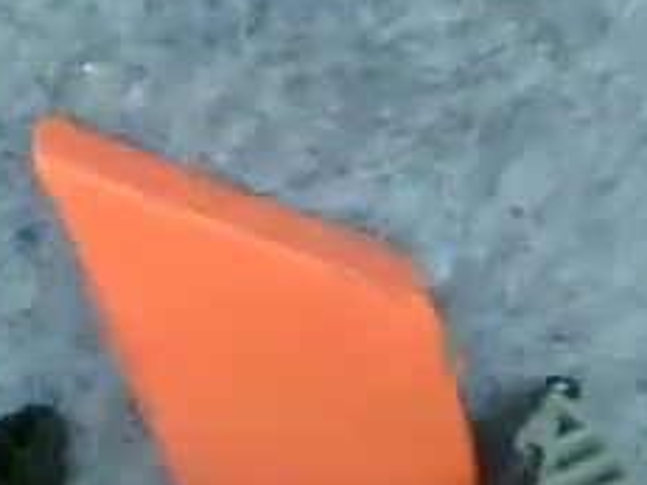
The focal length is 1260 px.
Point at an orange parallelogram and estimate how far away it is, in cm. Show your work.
Location: (275, 340)
Edge pixels: (160, 447), (441, 326)
Apparent span = √((441 - 160)² + (447 - 326)²) = 306 px
Real span ≈ 2.5 cm
Distance from the camera = focal length · real span / apparent span = 1260 · 2.5 / 306 = 10.3 cm
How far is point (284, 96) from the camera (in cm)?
10.0
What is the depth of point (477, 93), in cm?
10.1
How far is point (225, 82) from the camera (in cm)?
9.9
